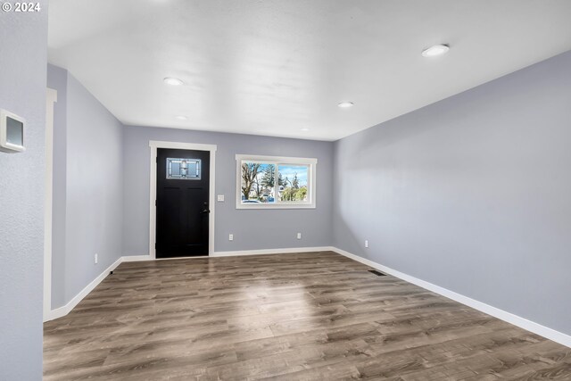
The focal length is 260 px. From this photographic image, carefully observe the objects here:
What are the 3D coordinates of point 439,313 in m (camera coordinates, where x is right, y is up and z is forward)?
(1.64, -1.31, 2.80)

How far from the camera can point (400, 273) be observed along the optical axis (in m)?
3.99

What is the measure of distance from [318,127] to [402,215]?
204cm

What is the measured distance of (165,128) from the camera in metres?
4.88

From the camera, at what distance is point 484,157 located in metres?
2.87

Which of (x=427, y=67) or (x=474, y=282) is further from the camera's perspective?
(x=474, y=282)

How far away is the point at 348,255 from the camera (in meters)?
5.25

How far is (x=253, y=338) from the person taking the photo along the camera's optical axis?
7.43 ft

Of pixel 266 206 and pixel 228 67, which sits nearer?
pixel 228 67

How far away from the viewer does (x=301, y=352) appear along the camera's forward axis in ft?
6.79

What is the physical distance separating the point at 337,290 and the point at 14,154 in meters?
3.31

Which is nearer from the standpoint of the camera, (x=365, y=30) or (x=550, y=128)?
(x=365, y=30)

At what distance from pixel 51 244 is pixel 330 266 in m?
3.75

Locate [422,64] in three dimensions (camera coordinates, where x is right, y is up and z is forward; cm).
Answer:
(127, 117, 244)

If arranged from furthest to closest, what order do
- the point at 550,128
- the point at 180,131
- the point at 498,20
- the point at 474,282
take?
1. the point at 180,131
2. the point at 474,282
3. the point at 550,128
4. the point at 498,20

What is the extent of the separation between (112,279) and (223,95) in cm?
298

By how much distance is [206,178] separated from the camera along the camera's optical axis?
5.11 meters

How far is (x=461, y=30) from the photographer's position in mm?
1922

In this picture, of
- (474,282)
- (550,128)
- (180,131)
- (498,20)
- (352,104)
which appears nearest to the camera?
(498,20)

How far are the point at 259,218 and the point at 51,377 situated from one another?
3846 millimetres

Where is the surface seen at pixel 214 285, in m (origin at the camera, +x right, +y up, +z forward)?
(-0.95, -1.28, 3.53)

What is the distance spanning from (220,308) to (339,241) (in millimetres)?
3328

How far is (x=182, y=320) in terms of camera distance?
8.39ft
